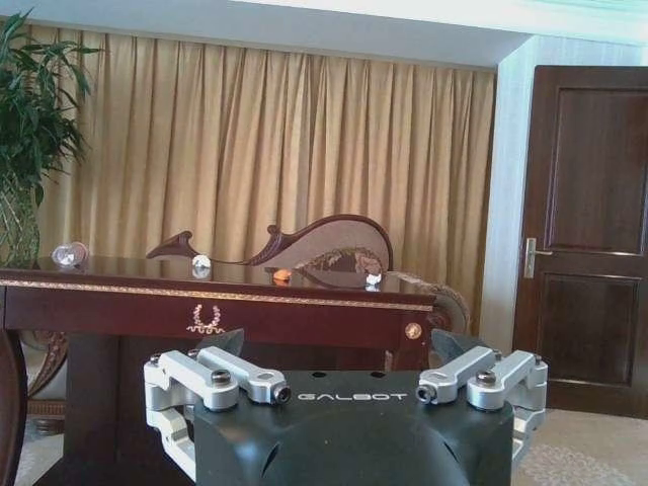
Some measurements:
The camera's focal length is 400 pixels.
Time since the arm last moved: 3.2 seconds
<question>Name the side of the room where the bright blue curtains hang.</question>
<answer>The curtains are tan, along the back.</answer>
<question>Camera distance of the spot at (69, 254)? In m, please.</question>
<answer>about 1.05 m</answer>
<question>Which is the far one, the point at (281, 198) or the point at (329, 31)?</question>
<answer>the point at (281, 198)</answer>
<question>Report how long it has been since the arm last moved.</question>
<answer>It has been 3.2 seconds since the arm last moved.</answer>
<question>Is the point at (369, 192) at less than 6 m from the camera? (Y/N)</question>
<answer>Y</answer>
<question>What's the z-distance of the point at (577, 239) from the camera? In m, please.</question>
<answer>about 2.30 m</answer>
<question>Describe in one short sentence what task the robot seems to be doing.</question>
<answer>The robot seems to be approaching a table, perhaps to pick up one of the small objects on it.</answer>
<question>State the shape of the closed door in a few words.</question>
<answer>A tall rectangle.</answer>
